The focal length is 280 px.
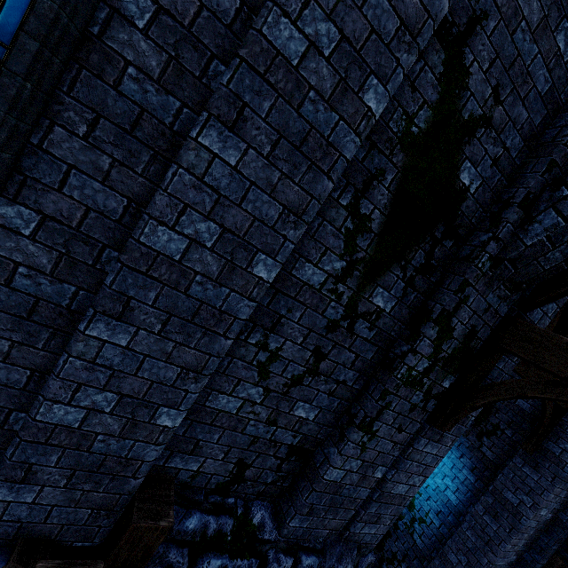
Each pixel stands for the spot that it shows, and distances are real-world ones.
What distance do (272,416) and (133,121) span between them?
2.96 metres

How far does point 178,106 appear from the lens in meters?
1.93

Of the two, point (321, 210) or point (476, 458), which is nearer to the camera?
point (321, 210)

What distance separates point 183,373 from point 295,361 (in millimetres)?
1169

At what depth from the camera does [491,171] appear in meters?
3.04

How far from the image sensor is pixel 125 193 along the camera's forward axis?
1.99 meters

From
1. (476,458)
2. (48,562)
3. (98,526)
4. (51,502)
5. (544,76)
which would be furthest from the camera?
(476,458)

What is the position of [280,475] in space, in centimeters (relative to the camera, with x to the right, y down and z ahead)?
(-5, 235, 348)

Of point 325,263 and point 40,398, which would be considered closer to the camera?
point 40,398

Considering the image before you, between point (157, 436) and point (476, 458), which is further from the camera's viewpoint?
point (476, 458)

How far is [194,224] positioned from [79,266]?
2.99ft

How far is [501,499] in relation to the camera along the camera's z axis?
21.8 ft

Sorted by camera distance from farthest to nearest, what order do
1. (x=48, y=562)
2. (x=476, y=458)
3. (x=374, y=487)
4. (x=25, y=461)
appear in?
(x=476, y=458)
(x=374, y=487)
(x=25, y=461)
(x=48, y=562)

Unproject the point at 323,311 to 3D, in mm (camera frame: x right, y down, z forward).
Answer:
(403, 286, 2900)

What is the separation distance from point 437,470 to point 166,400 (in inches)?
357

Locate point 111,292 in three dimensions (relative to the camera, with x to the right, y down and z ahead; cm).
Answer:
(-116, 6, 191)

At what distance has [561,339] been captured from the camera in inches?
120

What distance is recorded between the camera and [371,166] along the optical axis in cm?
255

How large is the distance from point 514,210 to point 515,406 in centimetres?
702

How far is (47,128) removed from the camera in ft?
5.73

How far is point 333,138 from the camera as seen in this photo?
2.07m

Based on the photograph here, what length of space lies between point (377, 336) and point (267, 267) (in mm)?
1759

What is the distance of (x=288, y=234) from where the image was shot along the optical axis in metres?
2.19
